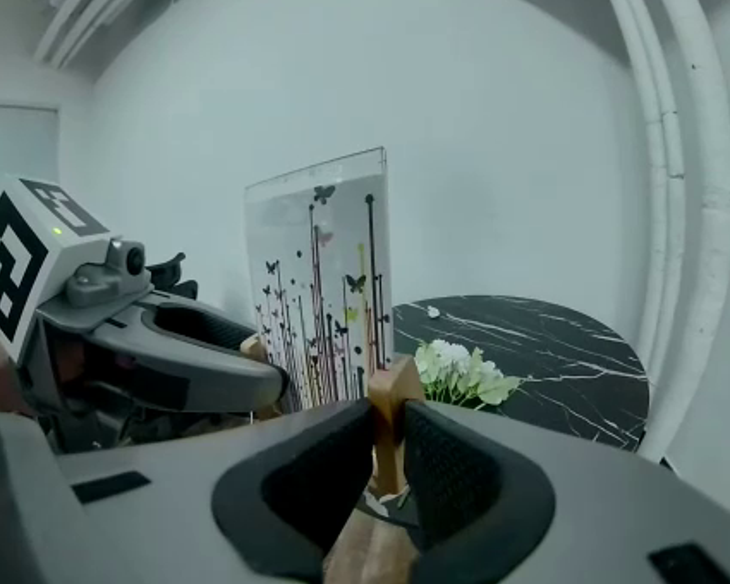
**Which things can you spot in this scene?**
I can see two grippers, a clear panel with butterflies on it, white flowers with green leaves, a dark round table with white veins, and white pipes along the wall.

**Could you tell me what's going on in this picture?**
Two grippers are at a clear butterfly-patterned panel with wooden pieces at its base, with white flowers and a dark marble-look table behind it.

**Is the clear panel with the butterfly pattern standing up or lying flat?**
It is standing upright.

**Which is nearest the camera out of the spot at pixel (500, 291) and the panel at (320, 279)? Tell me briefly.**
the panel at (320, 279)

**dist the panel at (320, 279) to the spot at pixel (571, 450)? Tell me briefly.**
Roughly 12 cm in a straight line.

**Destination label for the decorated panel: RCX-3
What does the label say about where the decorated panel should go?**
The label says it should go to RCX-3.

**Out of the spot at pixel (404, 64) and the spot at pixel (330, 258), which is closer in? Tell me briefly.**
The spot at pixel (330, 258).

